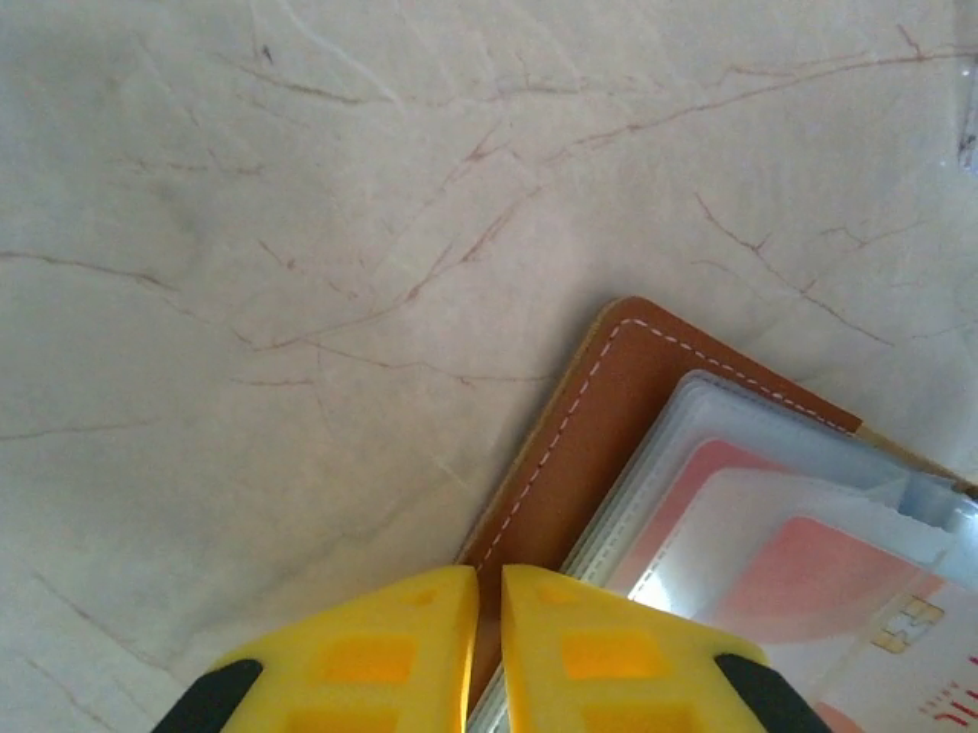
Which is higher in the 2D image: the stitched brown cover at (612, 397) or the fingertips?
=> The stitched brown cover at (612, 397).
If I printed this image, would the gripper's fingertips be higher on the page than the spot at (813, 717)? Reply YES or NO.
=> YES.
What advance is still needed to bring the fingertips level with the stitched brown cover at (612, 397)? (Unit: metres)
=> 0.007 m.
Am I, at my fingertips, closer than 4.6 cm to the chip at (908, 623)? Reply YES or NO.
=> NO.
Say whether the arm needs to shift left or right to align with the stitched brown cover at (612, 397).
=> Right.
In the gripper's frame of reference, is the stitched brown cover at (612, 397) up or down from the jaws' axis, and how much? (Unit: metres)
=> Up: 0.031 m.
